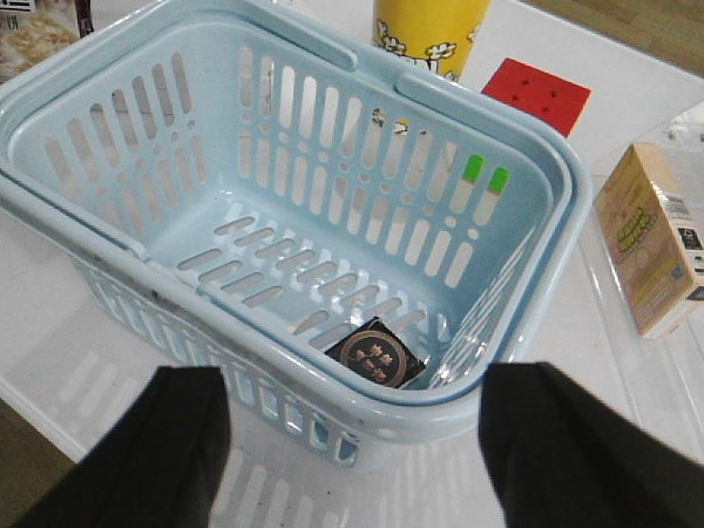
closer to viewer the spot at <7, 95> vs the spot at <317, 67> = The spot at <7, 95>
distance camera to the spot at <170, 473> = 79 mm
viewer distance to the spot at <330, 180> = 463 mm
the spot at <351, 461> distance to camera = 390 mm
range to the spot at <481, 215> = 414 mm
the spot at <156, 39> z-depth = 389 mm
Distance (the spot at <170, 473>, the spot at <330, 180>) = 396 mm
